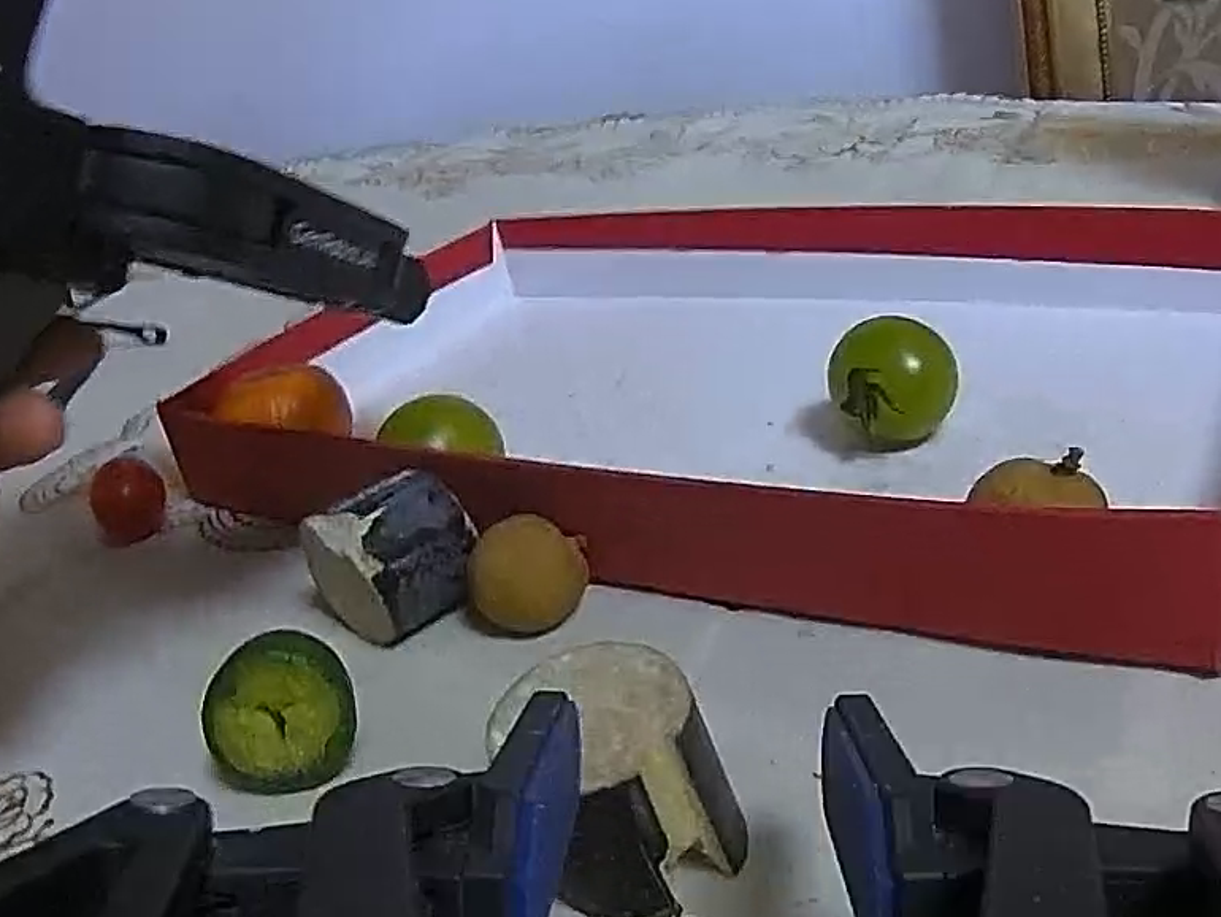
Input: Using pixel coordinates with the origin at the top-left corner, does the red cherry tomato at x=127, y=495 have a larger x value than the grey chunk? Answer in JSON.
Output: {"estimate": "no"}
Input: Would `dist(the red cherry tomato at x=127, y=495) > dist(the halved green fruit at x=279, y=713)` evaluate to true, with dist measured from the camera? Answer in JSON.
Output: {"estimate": "yes"}
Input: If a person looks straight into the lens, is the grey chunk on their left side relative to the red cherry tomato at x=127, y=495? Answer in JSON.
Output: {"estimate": "yes"}
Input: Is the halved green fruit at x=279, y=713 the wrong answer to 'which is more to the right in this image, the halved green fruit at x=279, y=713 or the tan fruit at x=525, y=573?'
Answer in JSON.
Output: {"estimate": "yes"}
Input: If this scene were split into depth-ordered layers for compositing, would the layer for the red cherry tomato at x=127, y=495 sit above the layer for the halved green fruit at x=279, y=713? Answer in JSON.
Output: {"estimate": "no"}
